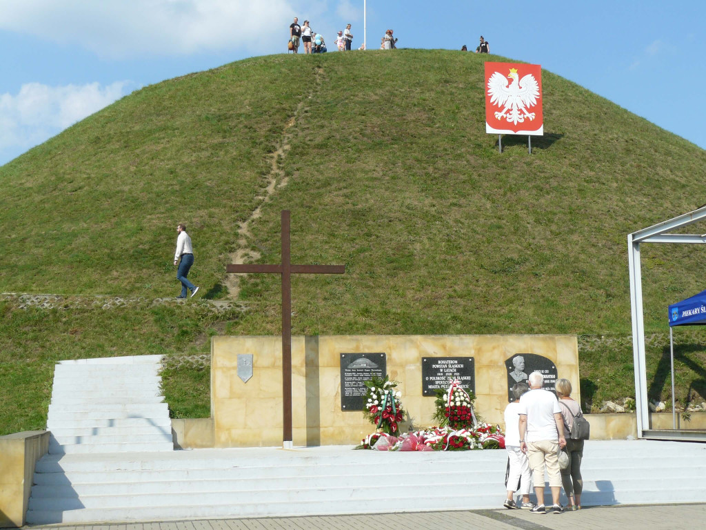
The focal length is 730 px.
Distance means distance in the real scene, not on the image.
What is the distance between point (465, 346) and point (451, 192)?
16.0 meters

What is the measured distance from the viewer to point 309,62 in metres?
42.9

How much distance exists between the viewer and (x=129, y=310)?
61.1ft

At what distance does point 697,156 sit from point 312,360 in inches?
1199

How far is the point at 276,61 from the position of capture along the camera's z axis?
42.5 m

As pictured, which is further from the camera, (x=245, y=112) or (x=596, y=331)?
(x=245, y=112)

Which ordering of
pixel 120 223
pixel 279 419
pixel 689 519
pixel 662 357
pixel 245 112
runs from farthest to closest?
pixel 245 112, pixel 120 223, pixel 662 357, pixel 279 419, pixel 689 519

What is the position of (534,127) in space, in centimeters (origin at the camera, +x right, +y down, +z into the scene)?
(775, -587, 3127)

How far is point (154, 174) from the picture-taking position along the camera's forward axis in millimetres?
29500

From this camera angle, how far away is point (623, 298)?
21.9 metres

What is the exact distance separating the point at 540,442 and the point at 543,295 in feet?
45.6

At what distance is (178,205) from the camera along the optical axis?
26.9 meters

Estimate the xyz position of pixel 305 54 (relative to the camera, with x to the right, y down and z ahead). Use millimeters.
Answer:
(-2903, -12719, 44406)

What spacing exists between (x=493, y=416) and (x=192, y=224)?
592 inches

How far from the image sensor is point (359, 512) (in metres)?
9.13

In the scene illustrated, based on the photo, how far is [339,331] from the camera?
18750 mm

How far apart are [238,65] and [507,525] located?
3810 centimetres

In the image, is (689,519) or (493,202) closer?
(689,519)

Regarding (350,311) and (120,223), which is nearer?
(350,311)

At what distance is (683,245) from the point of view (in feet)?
88.9

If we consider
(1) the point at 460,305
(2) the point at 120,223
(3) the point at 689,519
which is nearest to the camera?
(3) the point at 689,519

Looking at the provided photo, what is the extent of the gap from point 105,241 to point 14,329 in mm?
6783

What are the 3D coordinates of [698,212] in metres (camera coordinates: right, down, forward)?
(5.75, -0.88, 12.18)
